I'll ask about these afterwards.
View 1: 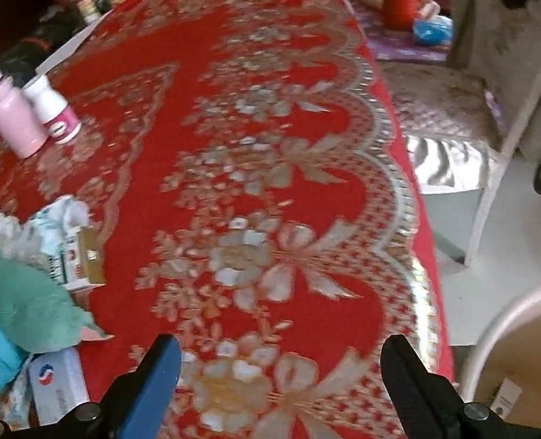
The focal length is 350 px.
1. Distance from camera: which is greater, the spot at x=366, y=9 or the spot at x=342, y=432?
spot at x=366, y=9
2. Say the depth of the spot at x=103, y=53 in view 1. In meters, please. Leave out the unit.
0.686
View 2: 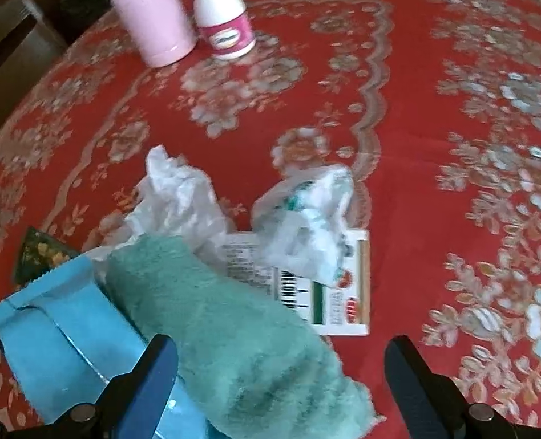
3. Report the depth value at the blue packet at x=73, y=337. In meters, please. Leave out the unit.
0.112
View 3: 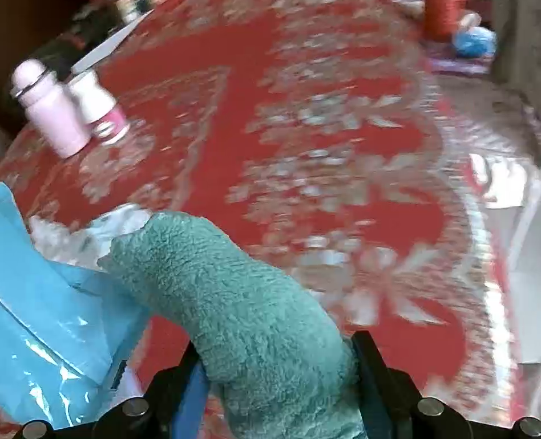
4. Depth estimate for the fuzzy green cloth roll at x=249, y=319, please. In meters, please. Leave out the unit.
0.095
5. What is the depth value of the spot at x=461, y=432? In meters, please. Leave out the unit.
0.060
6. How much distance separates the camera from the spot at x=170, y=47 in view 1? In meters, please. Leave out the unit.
0.577
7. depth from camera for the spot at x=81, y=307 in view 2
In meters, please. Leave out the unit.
0.122
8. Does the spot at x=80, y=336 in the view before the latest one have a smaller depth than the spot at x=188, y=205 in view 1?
yep
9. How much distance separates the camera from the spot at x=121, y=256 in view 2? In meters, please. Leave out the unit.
0.139
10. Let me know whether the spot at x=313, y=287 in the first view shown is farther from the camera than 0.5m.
nope
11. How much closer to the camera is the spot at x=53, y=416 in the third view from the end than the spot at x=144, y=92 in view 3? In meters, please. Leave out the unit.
0.354
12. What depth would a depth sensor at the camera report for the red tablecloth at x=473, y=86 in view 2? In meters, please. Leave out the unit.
0.261
